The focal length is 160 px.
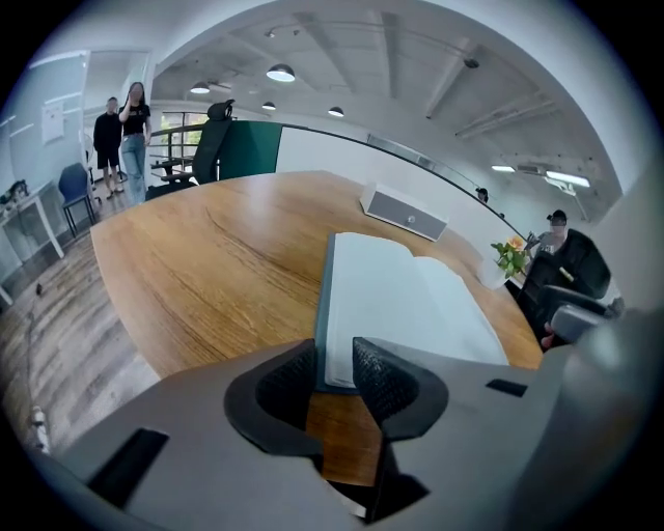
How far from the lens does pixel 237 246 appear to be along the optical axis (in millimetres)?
165

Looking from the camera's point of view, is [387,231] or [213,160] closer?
[387,231]

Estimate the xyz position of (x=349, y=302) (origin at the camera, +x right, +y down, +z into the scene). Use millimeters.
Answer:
(19, 37, 146)

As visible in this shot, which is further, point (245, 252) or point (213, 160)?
point (213, 160)

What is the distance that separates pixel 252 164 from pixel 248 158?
2.20 inches

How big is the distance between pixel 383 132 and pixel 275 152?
311.3 cm

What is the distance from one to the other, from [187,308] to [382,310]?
171 millimetres

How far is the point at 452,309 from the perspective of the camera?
182 millimetres

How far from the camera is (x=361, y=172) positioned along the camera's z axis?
0.744 meters

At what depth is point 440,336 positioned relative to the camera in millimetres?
141

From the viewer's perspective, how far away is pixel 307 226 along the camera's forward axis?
0.244 meters

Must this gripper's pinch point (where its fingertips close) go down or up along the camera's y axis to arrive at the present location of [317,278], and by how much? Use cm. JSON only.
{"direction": "up", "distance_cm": 3.8}

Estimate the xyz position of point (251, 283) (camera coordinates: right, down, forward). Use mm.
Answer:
(-71, 18, 134)

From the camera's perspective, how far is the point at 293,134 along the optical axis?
72.2 centimetres

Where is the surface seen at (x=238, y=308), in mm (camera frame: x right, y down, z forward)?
(-72, 36, 111)

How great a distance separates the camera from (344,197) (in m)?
0.450

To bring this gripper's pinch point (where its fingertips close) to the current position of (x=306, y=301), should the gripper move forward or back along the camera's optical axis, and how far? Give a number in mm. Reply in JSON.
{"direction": "forward", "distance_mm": 27}

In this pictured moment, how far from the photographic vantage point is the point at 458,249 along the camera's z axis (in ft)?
1.517

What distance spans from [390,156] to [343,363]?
0.871 meters

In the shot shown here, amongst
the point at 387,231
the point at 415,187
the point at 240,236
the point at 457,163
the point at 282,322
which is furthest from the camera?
the point at 457,163

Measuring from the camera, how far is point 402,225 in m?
0.382

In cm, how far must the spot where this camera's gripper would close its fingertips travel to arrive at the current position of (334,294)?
4.6

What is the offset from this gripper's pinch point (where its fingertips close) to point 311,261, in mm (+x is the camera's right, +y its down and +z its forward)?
(-29, -55, 70)

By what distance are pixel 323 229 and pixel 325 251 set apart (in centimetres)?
6.1

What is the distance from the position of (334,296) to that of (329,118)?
13.438 ft

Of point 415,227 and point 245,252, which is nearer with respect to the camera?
point 245,252

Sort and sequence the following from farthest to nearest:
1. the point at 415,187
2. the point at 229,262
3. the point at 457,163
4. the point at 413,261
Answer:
1. the point at 457,163
2. the point at 415,187
3. the point at 413,261
4. the point at 229,262
